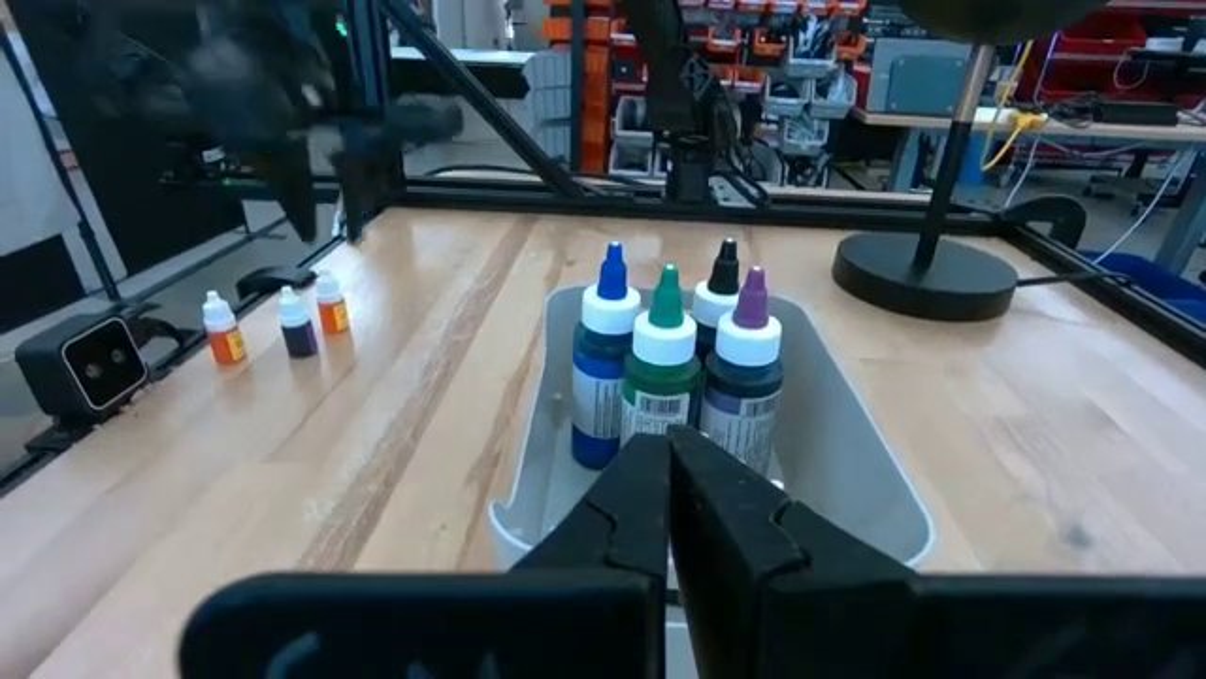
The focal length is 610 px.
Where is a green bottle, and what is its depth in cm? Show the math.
Pixel: (660, 364)
Edges: (628, 355), (694, 355)
Size in pixels = 694 − 628 = 66 px
Physical size ≈ 2.9 cm
Depth = focal length × physical size ÷ size in pixels = 610 × 2.9 ÷ 66 = 26.8 cm
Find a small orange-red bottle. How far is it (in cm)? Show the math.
Pixel: (223, 332)
Edges: (209, 291), (233, 363)
Size in pixels = √((233 − 209)² + (363 − 291)²) = 76 px
Physical size ≈ 4.9 cm
Depth = focal length × physical size ÷ size in pixels = 610 × 4.9 ÷ 76 = 39.3 cm
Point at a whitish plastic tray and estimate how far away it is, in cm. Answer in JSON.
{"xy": [835, 468], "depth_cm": 26.6}
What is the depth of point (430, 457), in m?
0.331
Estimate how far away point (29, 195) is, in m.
1.963
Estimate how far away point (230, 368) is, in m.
0.404
